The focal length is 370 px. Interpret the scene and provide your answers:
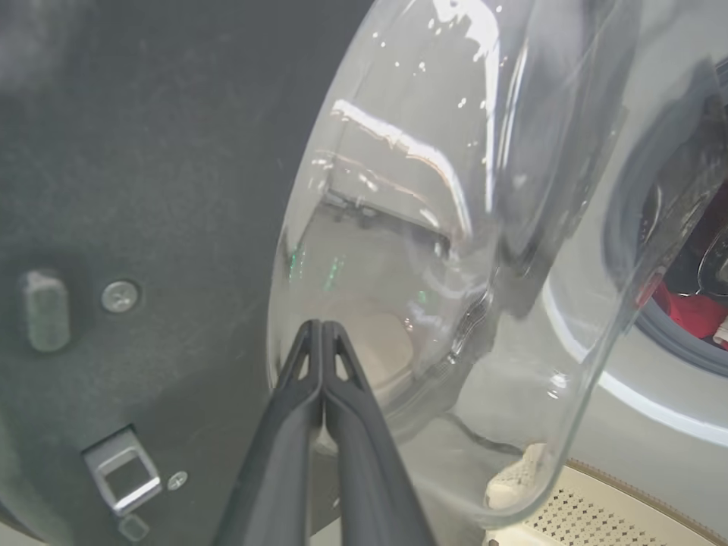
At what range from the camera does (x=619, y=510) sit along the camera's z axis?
419 mm

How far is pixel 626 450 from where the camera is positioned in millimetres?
441

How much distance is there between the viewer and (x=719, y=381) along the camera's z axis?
1.242 feet

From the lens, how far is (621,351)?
411 millimetres

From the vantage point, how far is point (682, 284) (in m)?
0.377

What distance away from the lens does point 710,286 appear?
0.370 metres

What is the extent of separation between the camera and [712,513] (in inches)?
16.52

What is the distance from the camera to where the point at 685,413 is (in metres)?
0.397

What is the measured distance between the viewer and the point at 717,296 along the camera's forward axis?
0.369 metres
